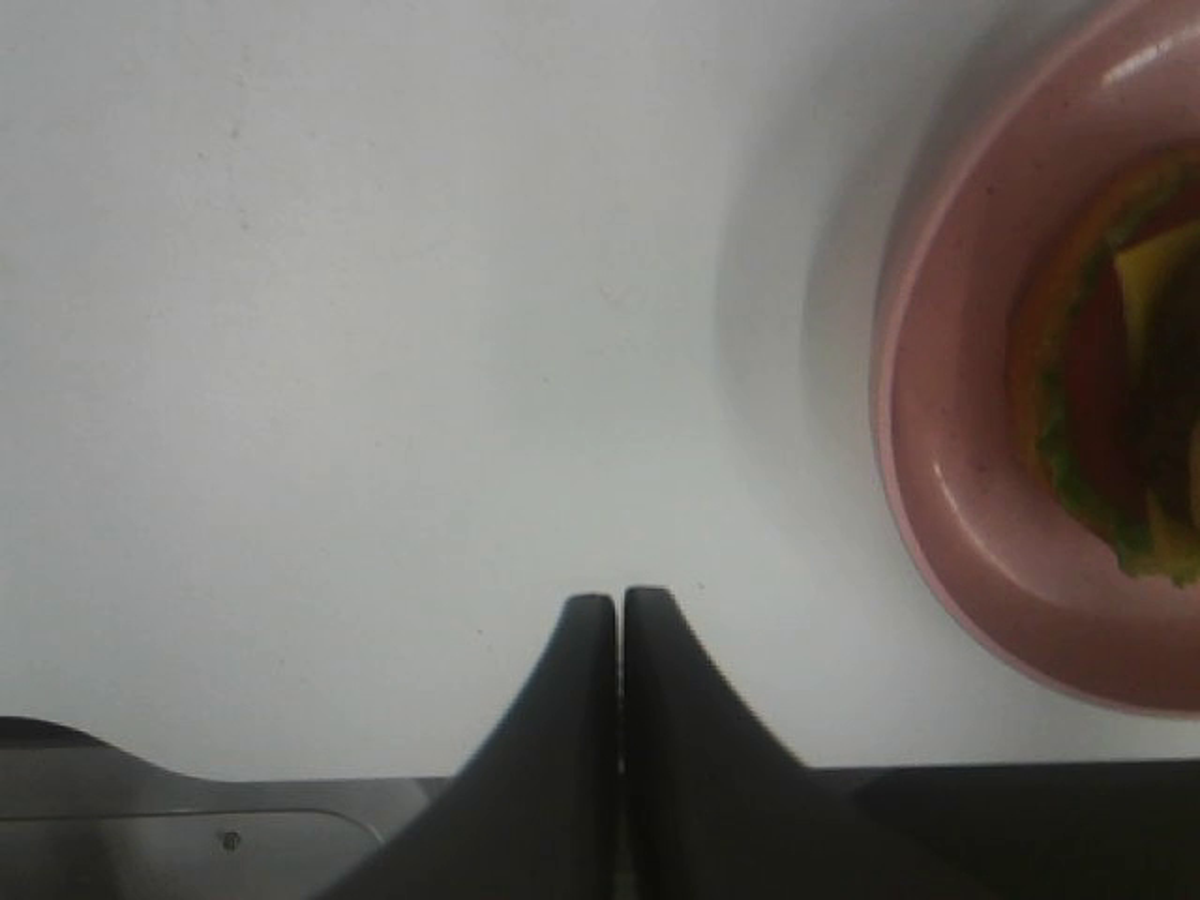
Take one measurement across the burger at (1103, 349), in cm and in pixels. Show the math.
Physical size: about 8.9 cm
Endpoints: (1103, 190), (1103, 540)
Apparent size = 540 - 190 = 350 px
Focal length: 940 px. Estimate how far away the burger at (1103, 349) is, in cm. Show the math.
Distance = focal length * physical size / apparent size = 940 * 8.9 / 350 = 23.9 cm
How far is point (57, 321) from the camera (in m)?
0.232
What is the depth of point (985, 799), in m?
0.301
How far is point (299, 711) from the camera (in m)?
0.267
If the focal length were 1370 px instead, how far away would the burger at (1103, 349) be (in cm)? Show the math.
Distance = focal length * physical size / apparent size = 1370 * 8.9 / 350 = 34.8 cm
